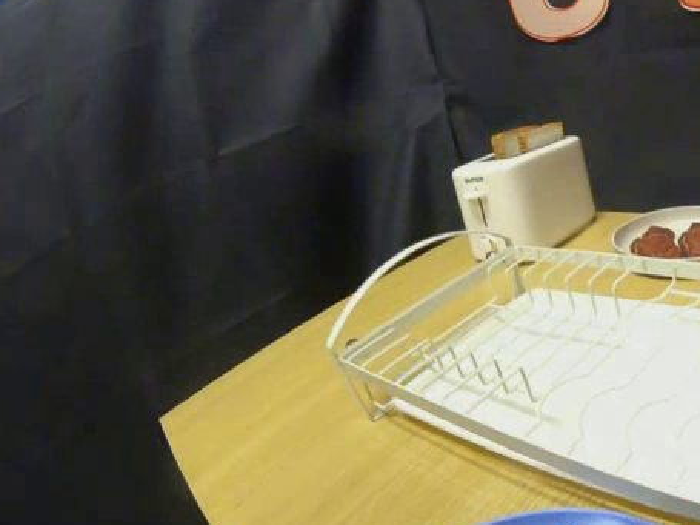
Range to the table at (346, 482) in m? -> The distance from the camera to the table at (346, 482) is 0.363 m.
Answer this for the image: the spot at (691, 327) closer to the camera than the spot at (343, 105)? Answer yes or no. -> Yes.
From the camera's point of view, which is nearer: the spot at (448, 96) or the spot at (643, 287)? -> Of the spot at (448, 96) and the spot at (643, 287), the shallower in depth is the spot at (643, 287).
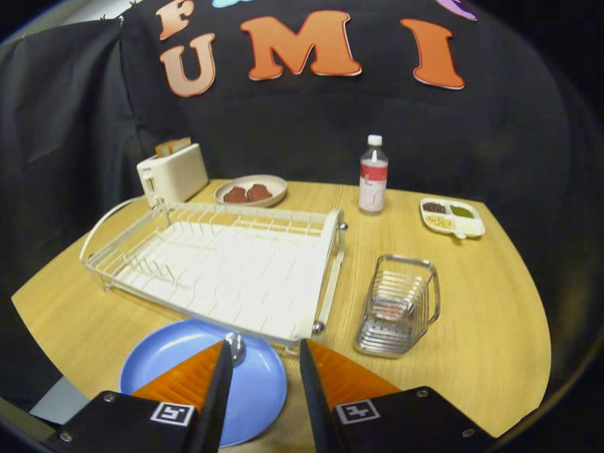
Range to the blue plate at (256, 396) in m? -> The distance from the camera to the blue plate at (256, 396) is 0.186 m.
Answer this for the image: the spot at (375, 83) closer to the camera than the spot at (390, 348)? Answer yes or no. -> No.
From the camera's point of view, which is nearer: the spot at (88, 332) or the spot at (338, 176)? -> Of the spot at (88, 332) and the spot at (338, 176), the shallower in depth is the spot at (88, 332).
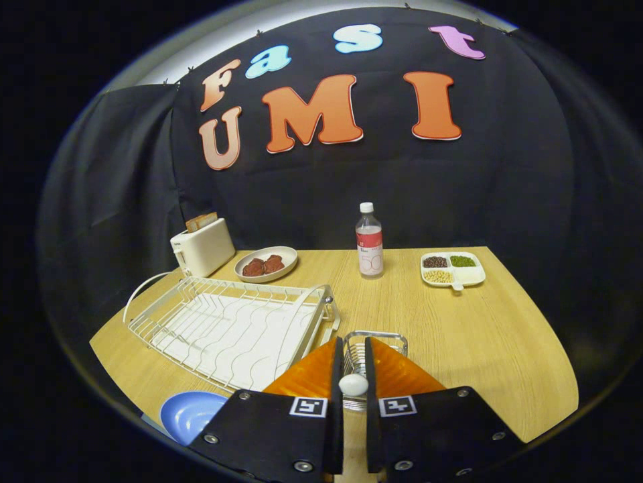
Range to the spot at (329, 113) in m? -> The distance from the camera to the spot at (329, 113) is 0.566 m.
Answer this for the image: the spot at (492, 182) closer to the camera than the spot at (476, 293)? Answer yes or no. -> No.
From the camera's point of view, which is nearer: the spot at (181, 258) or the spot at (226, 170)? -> Of the spot at (181, 258) and the spot at (226, 170), the shallower in depth is the spot at (181, 258).
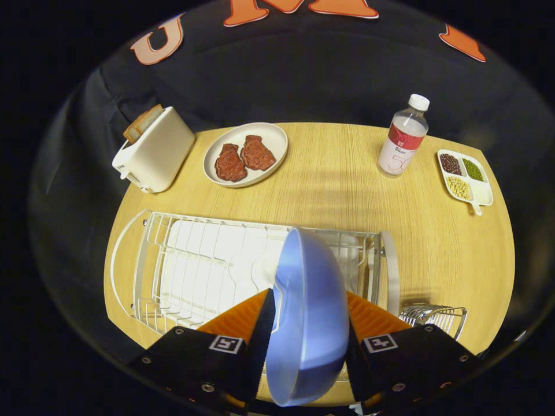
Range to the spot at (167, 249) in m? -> The distance from the camera to the spot at (167, 249) is 0.332 m.
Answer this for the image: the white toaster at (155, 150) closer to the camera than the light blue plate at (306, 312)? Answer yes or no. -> No.
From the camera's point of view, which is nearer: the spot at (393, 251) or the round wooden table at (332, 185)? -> Of the spot at (393, 251) and the round wooden table at (332, 185), the shallower in depth is the spot at (393, 251).
